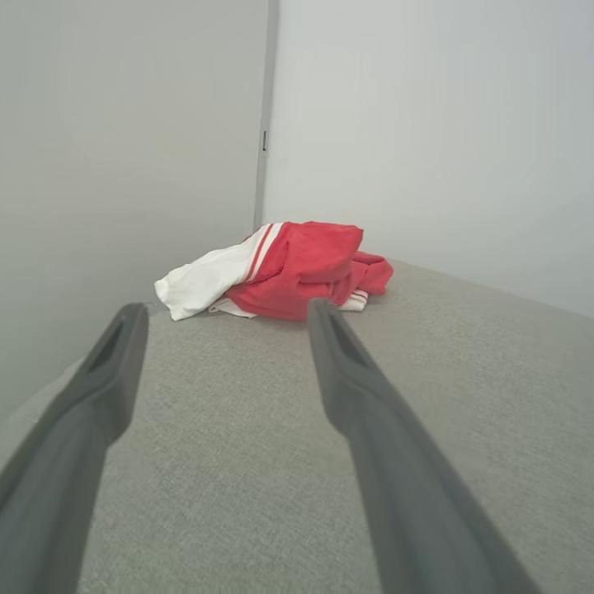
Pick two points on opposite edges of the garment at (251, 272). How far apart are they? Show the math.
Physical size ≈ 23.8 cm
Edges: (166, 275), (391, 268)
Size in pixels = √((391 − 166)² + (275 − 268)²) = 225 px
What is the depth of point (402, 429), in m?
0.067
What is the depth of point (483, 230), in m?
0.653
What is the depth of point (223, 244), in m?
0.804
